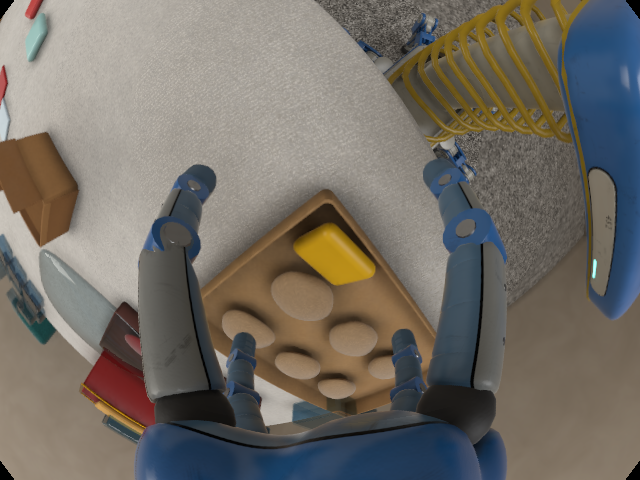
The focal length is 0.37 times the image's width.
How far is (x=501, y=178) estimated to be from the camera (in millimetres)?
980

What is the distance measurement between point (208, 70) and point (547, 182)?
1.779 metres

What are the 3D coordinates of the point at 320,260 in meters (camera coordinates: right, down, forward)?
(0.001, 0.025, 0.281)

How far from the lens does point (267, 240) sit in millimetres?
270

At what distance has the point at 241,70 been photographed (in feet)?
0.697

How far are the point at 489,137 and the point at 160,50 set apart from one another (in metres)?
1.305

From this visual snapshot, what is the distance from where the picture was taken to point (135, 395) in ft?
1.634

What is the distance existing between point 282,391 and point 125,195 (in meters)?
0.560

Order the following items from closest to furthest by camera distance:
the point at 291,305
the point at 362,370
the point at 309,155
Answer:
the point at 309,155
the point at 291,305
the point at 362,370

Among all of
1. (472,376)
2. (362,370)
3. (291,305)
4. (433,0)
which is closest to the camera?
(472,376)

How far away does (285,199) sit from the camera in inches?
11.33

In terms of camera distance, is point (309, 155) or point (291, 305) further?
point (291, 305)

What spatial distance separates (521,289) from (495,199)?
94.8cm

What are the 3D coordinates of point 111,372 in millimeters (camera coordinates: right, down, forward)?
(-705, 448, 474)

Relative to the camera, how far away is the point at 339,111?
239 mm

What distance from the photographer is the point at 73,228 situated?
0.977 ft

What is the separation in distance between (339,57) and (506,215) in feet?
4.569

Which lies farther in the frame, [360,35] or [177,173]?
[360,35]

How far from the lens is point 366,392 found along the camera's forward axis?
51.4cm

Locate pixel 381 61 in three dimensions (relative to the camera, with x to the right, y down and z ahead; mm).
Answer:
(193, -560, 568)

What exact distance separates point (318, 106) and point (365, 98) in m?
0.055

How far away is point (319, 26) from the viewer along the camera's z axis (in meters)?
0.189

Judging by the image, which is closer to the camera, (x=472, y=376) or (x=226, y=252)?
(x=472, y=376)
